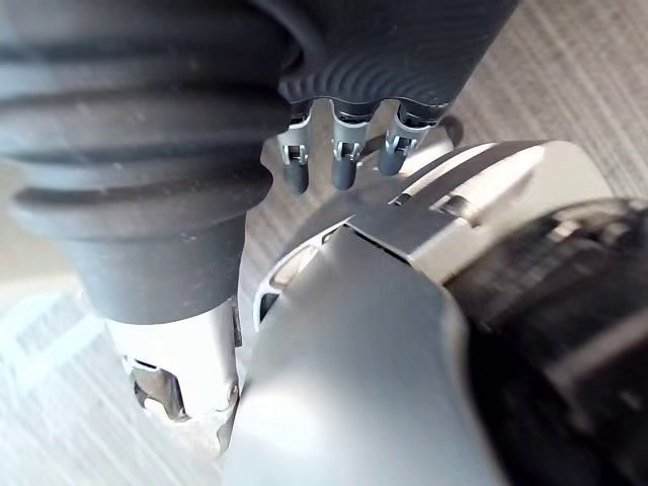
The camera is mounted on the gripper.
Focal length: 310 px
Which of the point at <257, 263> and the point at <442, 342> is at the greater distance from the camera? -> the point at <257, 263>
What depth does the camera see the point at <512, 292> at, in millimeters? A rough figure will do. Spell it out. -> sixty millimetres
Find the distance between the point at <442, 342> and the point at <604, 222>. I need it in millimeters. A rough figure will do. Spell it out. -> forty-four millimetres
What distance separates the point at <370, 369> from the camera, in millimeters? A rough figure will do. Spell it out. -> sixty-nine millimetres
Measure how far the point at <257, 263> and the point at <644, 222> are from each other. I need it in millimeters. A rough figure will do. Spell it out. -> five hundred fifty-seven millimetres
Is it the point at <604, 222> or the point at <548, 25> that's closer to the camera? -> the point at <604, 222>
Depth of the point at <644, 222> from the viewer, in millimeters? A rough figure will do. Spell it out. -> sixty-seven millimetres
